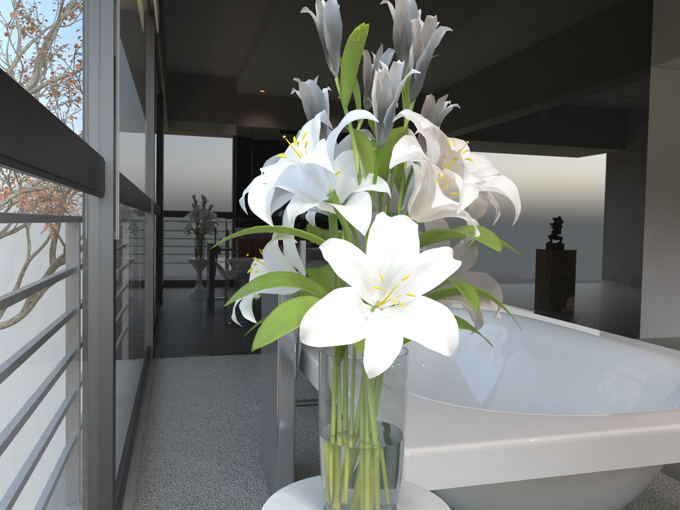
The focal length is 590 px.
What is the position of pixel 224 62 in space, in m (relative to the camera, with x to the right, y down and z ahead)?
(-0.79, -1.28, 4.04)

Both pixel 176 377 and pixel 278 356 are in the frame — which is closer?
pixel 278 356

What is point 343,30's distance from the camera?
167 inches

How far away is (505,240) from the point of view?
468cm

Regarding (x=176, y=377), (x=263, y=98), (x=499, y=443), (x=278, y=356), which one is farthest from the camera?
(x=263, y=98)

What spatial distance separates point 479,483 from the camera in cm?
117

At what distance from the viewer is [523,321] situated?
9.17 feet

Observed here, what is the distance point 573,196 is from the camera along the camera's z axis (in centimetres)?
484

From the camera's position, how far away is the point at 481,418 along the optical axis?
1.33 meters

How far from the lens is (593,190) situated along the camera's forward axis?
4881mm

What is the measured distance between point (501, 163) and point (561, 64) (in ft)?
3.15

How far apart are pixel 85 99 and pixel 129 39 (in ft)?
4.64

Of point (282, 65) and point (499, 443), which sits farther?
point (282, 65)

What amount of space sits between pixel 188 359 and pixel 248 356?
0.40 meters

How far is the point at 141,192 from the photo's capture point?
2813 mm

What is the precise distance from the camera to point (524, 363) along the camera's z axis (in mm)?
2654

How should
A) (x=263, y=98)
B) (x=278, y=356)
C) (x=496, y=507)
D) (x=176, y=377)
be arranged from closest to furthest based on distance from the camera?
(x=496, y=507) → (x=278, y=356) → (x=176, y=377) → (x=263, y=98)

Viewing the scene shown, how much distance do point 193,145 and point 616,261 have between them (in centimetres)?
357

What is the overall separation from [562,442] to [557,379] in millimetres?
1276

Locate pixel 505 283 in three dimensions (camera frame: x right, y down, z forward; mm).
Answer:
(1318, 272, 4702)

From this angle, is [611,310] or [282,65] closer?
[282,65]

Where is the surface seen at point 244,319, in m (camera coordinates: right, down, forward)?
(-0.68, 0.49, 4.16)

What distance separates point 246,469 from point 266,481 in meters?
0.16
